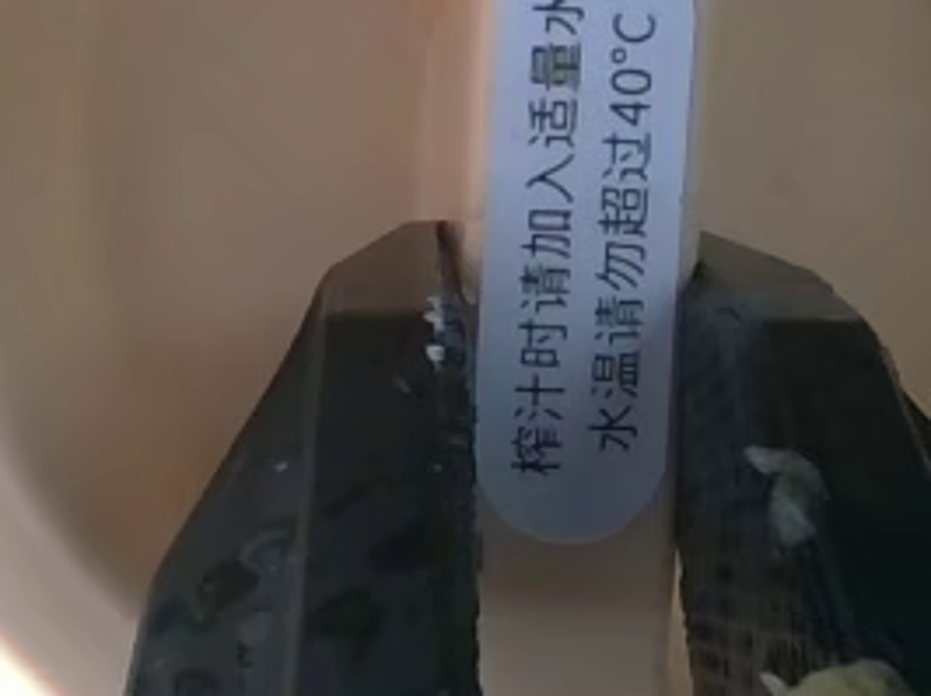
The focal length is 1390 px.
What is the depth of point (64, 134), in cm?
10.7
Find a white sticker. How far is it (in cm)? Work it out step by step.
Pixel: (593, 8)
Opposite edges: (487, 225), (679, 236)
Span in the image = √((679 - 487)² + (236 - 225)²) = 192 px
True span ≈ 1.2 cm
Distance = focal length · true span / span in the image = 1390 · 1.2 / 192 = 8.7 cm
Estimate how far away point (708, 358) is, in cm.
8.2
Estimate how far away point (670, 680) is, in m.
0.093
